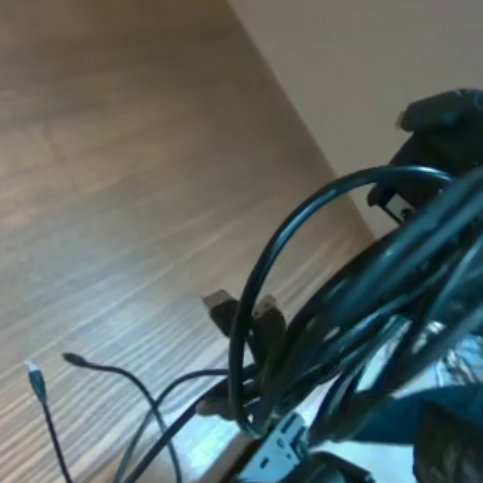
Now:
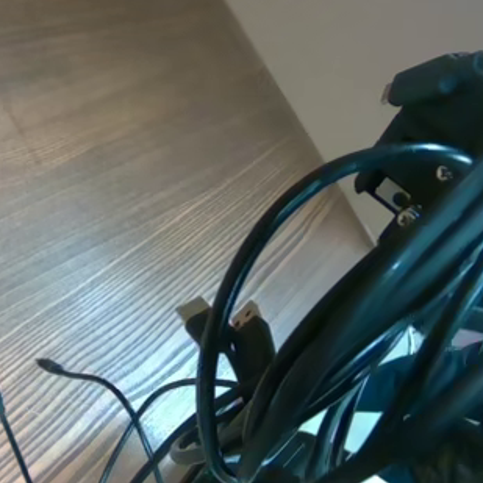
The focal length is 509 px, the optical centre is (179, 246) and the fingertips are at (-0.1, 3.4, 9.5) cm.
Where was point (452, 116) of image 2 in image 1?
[456, 144]
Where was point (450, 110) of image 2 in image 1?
[455, 138]
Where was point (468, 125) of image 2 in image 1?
[469, 153]
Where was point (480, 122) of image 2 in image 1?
[480, 151]
